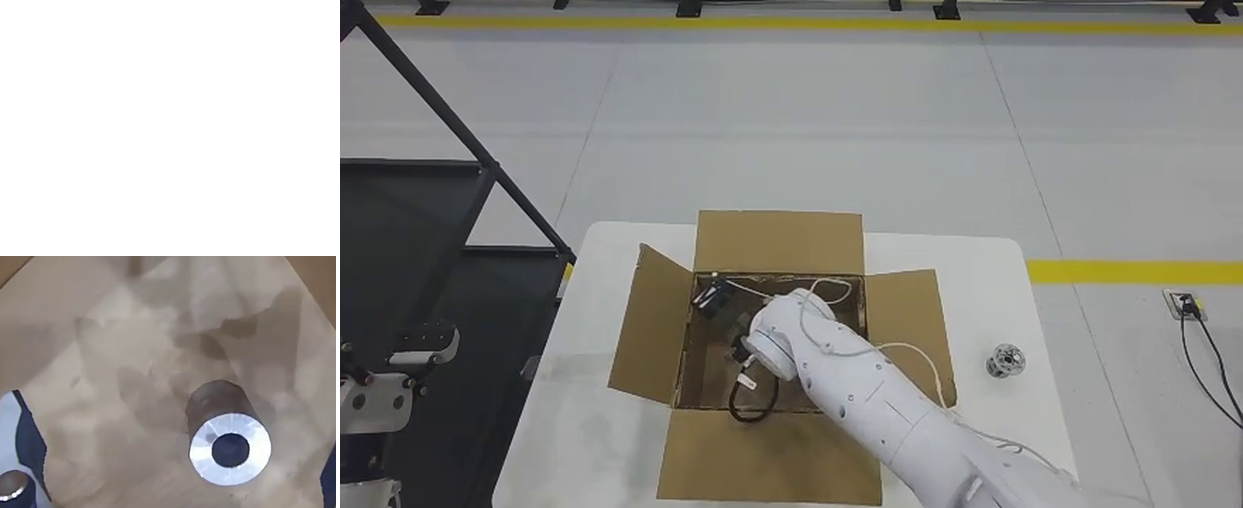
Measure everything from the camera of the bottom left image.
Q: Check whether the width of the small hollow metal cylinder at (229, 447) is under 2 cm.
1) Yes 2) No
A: 2)
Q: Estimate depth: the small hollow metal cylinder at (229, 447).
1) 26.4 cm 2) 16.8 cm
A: 2)
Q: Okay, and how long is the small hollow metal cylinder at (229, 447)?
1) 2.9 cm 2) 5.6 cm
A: 2)
